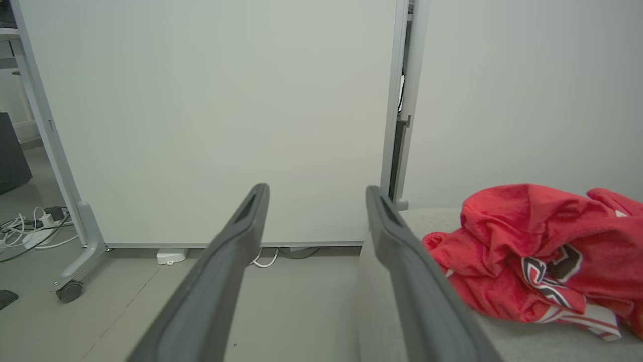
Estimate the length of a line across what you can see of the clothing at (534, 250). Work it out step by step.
Actual span: about 13.4 cm
Edge pixels: (530, 322), (539, 185)
Apparent span = sqrt((539 - 530)^2 + (322 - 185)^2) = 137 px
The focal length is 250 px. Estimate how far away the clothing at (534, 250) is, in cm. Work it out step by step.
Distance from the camera = focal length * actual span / apparent span = 250 * 13.4 / 137 = 24.5 cm
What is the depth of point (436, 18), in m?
0.60
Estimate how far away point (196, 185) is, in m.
0.78
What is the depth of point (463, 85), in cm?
66.7
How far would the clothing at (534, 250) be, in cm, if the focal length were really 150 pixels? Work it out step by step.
Distance from the camera = focal length * actual span / apparent span = 150 * 13.4 / 137 = 14.7 cm
